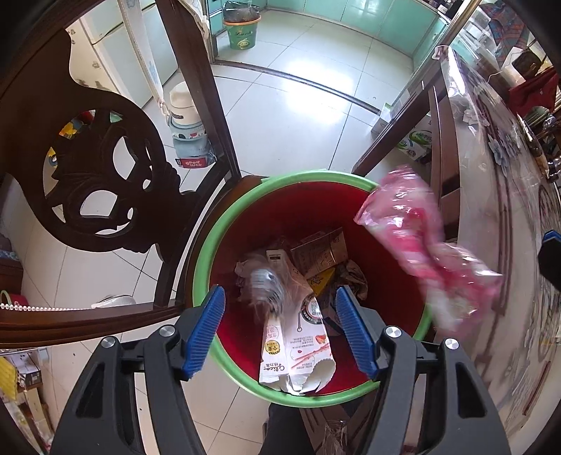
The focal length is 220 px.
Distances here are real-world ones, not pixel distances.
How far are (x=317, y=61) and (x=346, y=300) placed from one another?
1655 mm

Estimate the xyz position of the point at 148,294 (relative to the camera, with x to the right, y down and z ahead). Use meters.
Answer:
(-0.573, 0.257, 0.784)

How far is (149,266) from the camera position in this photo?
80.8cm

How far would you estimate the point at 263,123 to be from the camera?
0.975 metres

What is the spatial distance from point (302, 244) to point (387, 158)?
993 mm

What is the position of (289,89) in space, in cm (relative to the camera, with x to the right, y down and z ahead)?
(4.9, -84.7, 104.2)

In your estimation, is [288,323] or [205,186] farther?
[205,186]

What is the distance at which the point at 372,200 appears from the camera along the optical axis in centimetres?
17.9

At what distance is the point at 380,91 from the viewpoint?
1129mm

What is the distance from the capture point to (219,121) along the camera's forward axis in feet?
0.960

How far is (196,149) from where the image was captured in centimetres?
34.4

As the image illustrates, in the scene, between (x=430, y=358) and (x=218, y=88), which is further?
(x=218, y=88)

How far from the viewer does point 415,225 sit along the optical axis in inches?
6.26

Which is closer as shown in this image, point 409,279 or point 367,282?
point 409,279

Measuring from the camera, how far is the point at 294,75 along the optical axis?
1.079 m

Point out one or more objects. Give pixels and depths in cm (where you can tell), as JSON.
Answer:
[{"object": "pink wrapper", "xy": [424, 252], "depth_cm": 15.3}, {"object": "flowered plastic cloth", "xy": [519, 245]}, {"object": "clear wrapper", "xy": [270, 285]}]

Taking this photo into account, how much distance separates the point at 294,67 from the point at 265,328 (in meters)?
1.510

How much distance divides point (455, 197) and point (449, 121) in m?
0.159
